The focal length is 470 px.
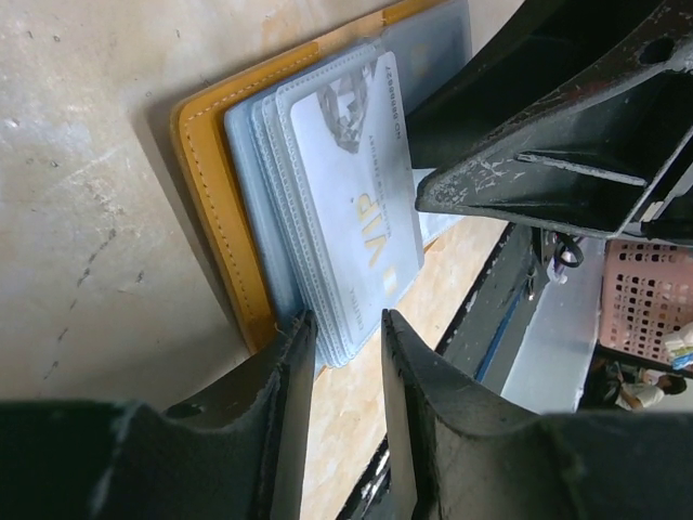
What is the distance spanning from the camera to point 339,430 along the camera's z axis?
19.3cm

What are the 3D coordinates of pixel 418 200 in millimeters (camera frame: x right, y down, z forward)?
(24, -20, 156)

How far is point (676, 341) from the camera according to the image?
0.757 m

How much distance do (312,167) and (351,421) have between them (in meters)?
0.118

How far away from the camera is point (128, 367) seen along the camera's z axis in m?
0.109

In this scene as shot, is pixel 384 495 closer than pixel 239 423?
No

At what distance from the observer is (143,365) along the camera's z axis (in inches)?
4.42

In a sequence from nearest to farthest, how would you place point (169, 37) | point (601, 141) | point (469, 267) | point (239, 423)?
1. point (239, 423)
2. point (169, 37)
3. point (601, 141)
4. point (469, 267)

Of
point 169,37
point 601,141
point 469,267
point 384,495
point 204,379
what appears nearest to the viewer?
point 169,37

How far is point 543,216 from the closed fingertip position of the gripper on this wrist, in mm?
84

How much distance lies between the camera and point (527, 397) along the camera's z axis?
0.461m

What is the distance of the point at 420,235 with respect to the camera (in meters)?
0.189

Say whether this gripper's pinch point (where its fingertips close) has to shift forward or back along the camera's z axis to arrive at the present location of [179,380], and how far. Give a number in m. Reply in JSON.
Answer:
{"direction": "back", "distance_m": 0.028}

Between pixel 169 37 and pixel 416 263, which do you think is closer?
pixel 169 37

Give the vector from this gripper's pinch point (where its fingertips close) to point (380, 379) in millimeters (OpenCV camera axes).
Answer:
(16, 36, 66)

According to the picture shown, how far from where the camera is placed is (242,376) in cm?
9.1

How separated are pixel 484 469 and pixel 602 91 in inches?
5.34

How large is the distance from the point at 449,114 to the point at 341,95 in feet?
0.179

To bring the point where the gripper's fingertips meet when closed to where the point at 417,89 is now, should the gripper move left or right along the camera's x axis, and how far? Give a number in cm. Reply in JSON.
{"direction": "right", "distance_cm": 2.8}

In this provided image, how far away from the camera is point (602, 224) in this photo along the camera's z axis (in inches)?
6.99

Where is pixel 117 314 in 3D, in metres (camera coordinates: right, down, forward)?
(-0.052, 0.012, 0.105)

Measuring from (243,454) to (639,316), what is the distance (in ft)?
3.093

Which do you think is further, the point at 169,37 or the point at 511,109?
the point at 511,109

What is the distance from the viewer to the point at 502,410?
7.4cm

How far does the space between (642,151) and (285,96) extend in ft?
0.418

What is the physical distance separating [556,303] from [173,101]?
0.494m

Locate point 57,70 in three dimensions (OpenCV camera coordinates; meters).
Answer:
(-0.055, -0.036, 0.088)
